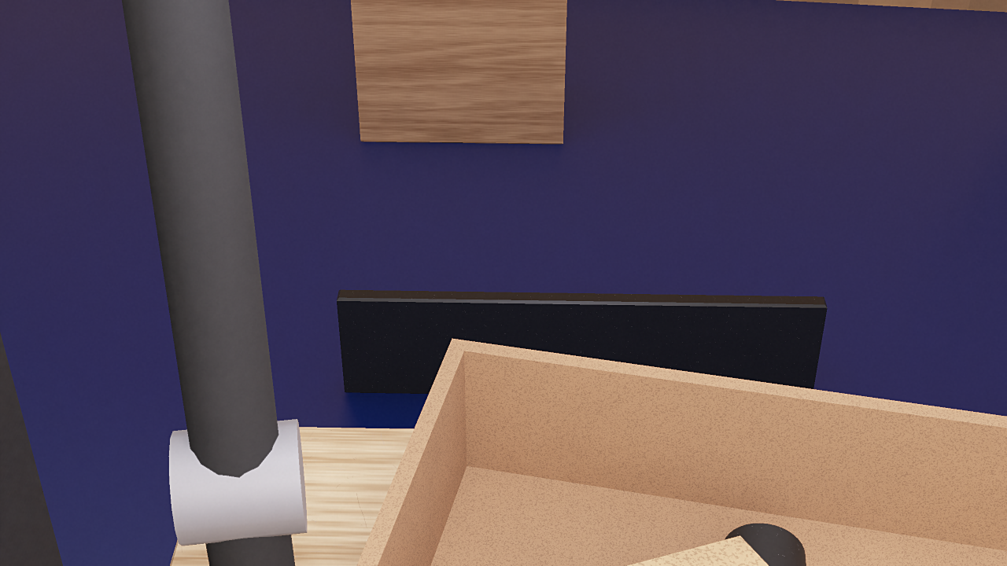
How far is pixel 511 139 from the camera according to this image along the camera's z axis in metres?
3.150

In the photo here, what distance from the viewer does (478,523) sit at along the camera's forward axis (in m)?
1.049

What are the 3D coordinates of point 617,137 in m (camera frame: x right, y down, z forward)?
(0.262, -0.336, 3.185)

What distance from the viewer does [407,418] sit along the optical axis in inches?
94.04

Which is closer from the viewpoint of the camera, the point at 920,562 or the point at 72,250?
the point at 920,562

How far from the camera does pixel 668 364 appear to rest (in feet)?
7.823

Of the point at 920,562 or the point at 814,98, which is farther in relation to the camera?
the point at 814,98

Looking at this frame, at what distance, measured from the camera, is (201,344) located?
740 mm

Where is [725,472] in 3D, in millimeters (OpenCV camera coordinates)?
(168, 143, 1044)

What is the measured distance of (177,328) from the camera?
74.4cm

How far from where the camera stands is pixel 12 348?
2548 millimetres

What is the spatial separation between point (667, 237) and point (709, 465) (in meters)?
1.828

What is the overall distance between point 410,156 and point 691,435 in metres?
2.153

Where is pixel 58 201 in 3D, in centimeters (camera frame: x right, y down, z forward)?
(-95.3, -17.4, 296.1)

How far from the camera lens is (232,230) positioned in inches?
28.21

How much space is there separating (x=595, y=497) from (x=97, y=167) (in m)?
2.268

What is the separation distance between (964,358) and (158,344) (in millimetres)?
1481

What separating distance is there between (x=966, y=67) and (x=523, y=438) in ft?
8.986

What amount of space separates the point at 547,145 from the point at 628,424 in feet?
7.074

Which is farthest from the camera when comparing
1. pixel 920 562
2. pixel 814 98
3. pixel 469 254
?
pixel 814 98

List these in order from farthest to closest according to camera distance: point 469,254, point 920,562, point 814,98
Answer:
point 814,98 → point 469,254 → point 920,562

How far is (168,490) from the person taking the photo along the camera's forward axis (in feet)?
7.370

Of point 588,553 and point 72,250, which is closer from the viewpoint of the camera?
point 588,553
